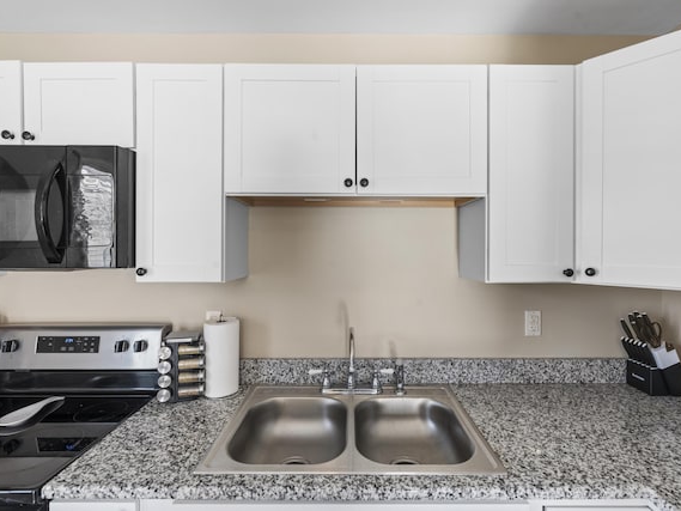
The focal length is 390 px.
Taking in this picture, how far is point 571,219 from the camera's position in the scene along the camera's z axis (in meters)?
1.48

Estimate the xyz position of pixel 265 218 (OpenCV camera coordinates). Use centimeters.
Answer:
(-35, -17, 182)

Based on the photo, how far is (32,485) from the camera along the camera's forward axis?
105cm

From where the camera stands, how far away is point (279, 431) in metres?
1.61

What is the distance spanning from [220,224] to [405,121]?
803mm

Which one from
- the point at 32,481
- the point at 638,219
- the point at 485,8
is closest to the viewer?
the point at 32,481

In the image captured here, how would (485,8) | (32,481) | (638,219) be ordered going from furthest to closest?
(485,8) → (638,219) → (32,481)

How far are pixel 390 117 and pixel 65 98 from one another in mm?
1237

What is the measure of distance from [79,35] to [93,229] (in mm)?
1030

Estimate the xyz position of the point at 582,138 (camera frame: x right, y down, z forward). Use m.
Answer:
(0.91, -0.44, 1.45)

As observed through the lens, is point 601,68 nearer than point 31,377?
Yes

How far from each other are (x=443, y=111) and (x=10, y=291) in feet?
6.76

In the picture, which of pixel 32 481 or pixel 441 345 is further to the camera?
pixel 441 345

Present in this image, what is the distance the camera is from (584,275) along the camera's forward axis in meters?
1.46

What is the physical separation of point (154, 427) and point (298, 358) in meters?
0.63

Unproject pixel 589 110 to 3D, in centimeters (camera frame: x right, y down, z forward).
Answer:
(92, -54, 144)

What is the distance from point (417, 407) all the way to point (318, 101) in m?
1.28

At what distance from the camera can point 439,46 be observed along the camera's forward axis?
1.77 metres

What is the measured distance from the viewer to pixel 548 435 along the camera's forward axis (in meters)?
1.27

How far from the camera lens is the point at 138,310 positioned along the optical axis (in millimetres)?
1829

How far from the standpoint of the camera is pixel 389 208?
5.92 feet

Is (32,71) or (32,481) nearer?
(32,481)

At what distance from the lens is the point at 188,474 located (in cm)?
110
